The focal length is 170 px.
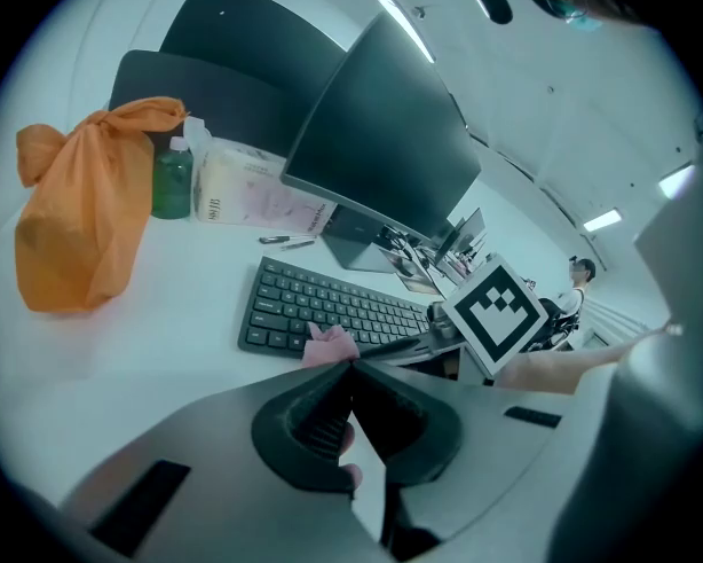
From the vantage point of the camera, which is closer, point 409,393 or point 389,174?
point 409,393

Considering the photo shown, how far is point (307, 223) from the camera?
1.227 feet

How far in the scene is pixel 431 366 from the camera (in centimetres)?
12.7

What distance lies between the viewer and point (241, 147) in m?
0.224

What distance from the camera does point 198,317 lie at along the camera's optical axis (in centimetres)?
14.6

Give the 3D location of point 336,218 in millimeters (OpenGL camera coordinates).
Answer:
(-39, 160, -422)

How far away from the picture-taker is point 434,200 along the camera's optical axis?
1.444ft

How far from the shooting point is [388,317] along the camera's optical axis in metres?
0.292

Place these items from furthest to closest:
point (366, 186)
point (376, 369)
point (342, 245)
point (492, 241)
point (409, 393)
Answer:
point (492, 241)
point (342, 245)
point (366, 186)
point (376, 369)
point (409, 393)

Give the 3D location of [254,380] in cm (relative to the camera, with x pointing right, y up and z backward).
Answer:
(-9.2, -9.5, -14.0)

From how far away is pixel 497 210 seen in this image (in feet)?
11.011

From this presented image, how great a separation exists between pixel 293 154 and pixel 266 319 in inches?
8.87

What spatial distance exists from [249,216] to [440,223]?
1.872ft

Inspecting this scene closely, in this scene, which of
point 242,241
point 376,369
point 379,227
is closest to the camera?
point 376,369

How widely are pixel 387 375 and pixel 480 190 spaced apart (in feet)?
17.460

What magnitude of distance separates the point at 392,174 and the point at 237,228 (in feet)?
1.043

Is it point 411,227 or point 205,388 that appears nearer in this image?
point 205,388

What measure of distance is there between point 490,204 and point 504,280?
201.16 inches

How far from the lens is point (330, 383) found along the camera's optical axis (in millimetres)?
83

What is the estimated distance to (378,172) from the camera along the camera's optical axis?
0.295m

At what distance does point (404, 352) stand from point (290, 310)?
0.134 metres

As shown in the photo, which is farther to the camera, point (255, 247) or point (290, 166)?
point (255, 247)

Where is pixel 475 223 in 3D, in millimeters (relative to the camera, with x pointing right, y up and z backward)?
(980, 457, -1157)
